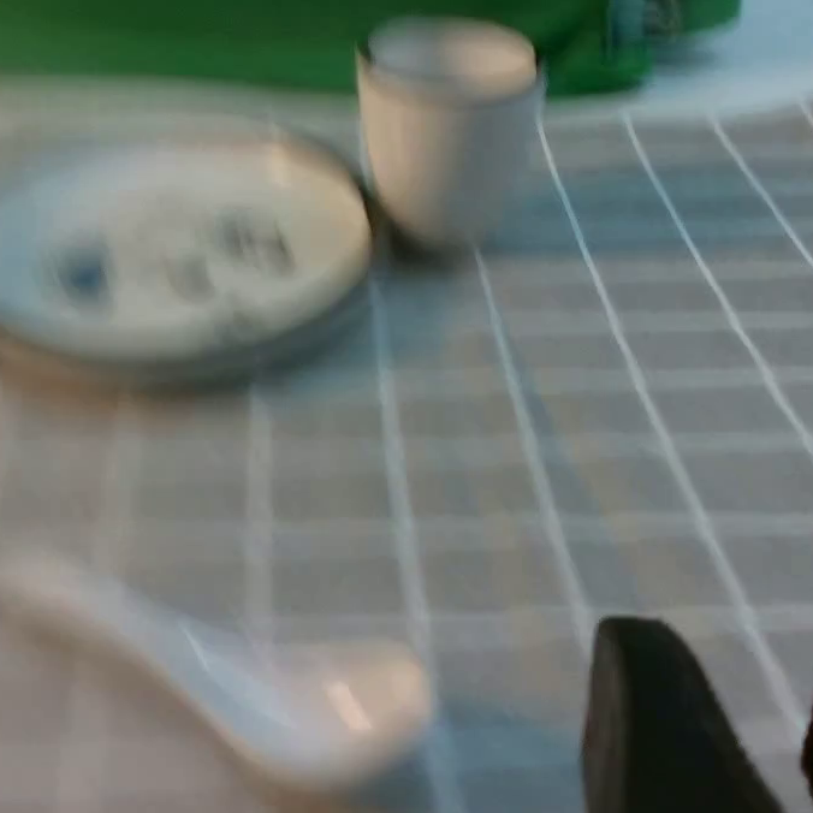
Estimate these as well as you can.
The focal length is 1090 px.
The taller black-rimmed cup seen at (450, 71) width?
A) 23.4 cm
B) 13.1 cm
C) 7.3 cm
C
Estimate the actual length of the taller black-rimmed cup seen at (450, 71).
A) 6.5 cm
B) 10.5 cm
B
If I'm looking through this camera, how far away is the spoon seen at (315, 708)?
A) 48.4 cm
B) 30.4 cm
B
